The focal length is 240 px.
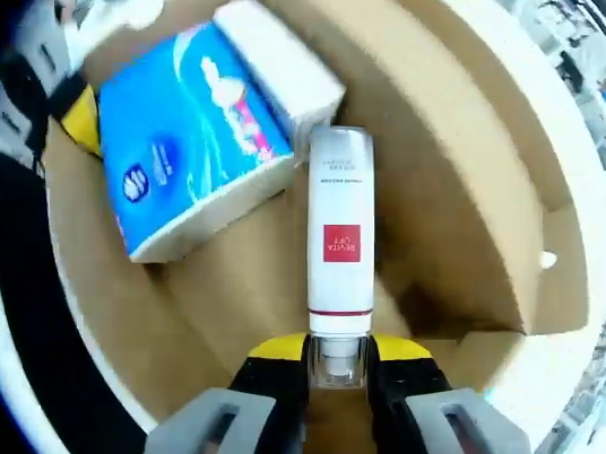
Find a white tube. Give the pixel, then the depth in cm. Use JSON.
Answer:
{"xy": [339, 242], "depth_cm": 9.4}

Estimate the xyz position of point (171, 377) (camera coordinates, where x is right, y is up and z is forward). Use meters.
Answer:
(-0.071, -0.076, 0.091)

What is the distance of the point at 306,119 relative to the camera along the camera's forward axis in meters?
0.099

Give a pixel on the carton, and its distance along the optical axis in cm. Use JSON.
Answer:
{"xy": [284, 62], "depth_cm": 9.9}

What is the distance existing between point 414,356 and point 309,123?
11.1 centimetres

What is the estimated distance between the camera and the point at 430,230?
103 mm

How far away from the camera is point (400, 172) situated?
9.9 centimetres

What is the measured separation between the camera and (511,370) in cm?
6.4

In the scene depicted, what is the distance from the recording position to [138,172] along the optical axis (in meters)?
0.094

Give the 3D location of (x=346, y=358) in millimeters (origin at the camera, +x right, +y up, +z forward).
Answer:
(19, -61, 97)

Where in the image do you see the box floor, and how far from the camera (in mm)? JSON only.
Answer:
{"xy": [234, 293], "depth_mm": 149}

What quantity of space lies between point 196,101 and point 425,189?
11.7 cm

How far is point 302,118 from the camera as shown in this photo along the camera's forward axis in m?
0.098

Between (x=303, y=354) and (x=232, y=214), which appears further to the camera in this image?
(x=232, y=214)

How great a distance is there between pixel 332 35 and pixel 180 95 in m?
0.081

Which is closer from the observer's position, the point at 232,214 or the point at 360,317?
the point at 360,317

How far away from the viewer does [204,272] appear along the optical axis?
149mm

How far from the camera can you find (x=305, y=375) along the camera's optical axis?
71 millimetres

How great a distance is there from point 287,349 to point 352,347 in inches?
1.19

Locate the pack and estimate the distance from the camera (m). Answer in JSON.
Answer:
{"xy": [193, 167], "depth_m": 0.097}
